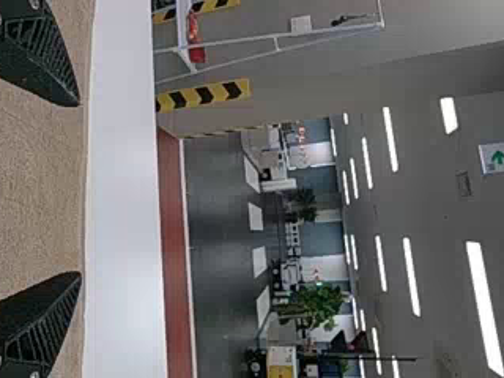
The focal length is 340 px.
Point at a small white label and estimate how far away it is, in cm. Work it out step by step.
Position in the image: (500, 161)
Endpoints: (497, 144), (501, 172)
Apparent span = √((501 − 497)² + (172 − 144)²) = 28 px
Physical span ≈ 21.6 cm
Distance = focal length × physical span / apparent span = 340 × 21.6 / 28 = 262.3 cm
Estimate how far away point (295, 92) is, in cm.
228.0
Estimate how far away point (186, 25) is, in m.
2.076
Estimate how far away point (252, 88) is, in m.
2.212
